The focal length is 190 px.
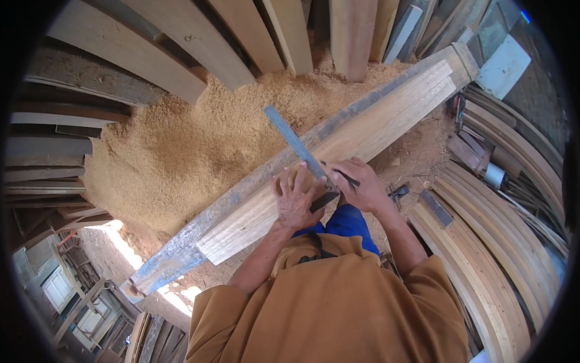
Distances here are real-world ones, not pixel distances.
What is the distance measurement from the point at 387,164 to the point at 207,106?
1146mm

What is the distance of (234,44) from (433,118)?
1333 millimetres

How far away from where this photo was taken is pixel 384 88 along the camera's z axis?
0.509 m

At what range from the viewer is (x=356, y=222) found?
0.689 meters

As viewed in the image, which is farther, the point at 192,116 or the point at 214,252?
the point at 192,116

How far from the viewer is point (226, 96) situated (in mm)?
702

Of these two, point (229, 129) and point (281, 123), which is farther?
point (229, 129)

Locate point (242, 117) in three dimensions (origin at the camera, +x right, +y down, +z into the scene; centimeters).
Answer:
(-21.2, -28.7, 79.7)

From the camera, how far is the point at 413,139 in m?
1.098

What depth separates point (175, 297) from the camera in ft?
5.770

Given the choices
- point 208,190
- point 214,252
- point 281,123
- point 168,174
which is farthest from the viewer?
point 208,190

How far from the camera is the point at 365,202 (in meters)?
0.349

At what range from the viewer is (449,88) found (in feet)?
1.276

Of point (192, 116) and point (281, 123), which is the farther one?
point (192, 116)

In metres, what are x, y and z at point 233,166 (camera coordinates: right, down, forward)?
(-0.248, -0.067, 0.796)

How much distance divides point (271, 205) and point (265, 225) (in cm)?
6.5

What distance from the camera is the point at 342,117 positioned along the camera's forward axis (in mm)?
553

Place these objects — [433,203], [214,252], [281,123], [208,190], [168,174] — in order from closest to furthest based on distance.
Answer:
[281,123], [214,252], [168,174], [208,190], [433,203]

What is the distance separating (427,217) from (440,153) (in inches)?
19.91

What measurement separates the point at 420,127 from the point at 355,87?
60.8 cm

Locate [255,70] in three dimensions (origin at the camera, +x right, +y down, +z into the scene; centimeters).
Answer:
(-15.2, -49.3, 72.1)

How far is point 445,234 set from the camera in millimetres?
911

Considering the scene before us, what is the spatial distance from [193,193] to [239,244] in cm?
38.6
